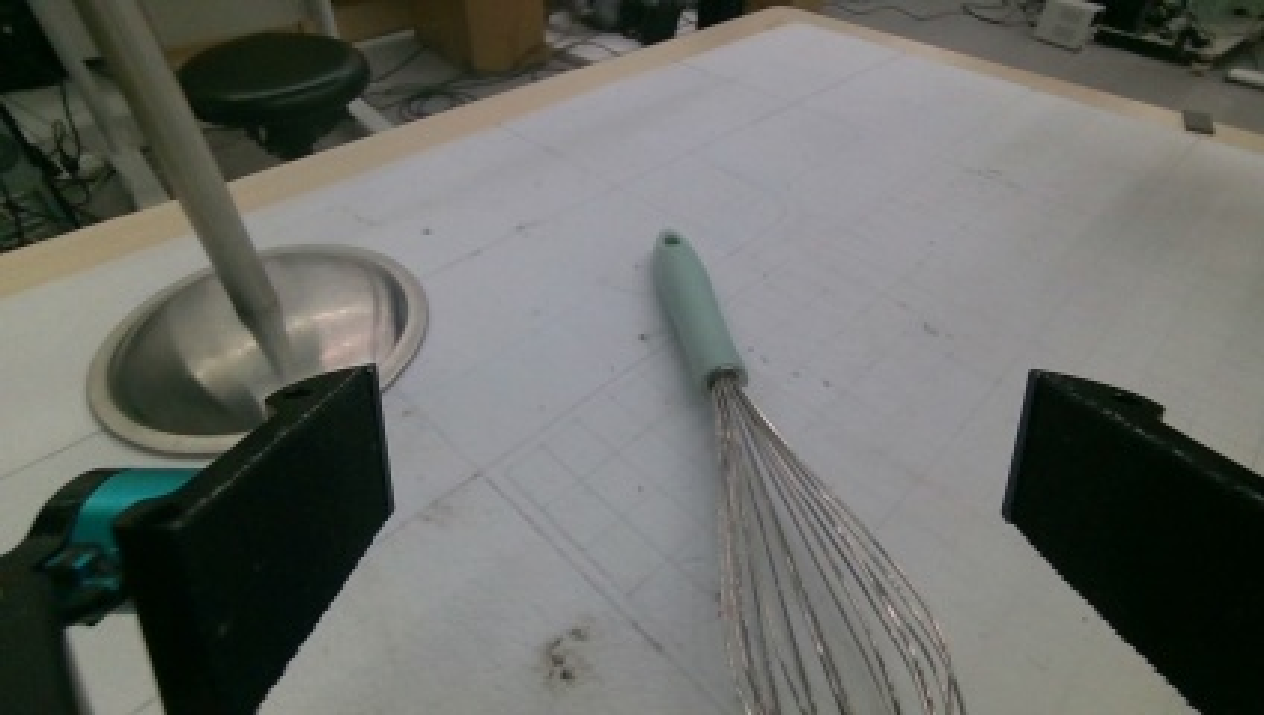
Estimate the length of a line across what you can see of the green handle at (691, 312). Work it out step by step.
Real span ≈ 2.2 cm
Endpoints: (672, 321), (716, 303)
Span in the image = sqrt((716 - 672)^2 + (321 - 303)^2) = 48 px
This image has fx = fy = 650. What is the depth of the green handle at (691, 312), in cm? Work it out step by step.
Distance = focal length * real span / span in the image = 650 * 2.2 / 48 = 29.8 cm
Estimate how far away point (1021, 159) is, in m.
0.471
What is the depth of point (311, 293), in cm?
33.1
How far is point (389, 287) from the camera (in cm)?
33.5
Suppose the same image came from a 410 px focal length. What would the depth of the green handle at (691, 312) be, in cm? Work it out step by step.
Distance = focal length * real span / span in the image = 410 * 2.2 / 48 = 18.8 cm
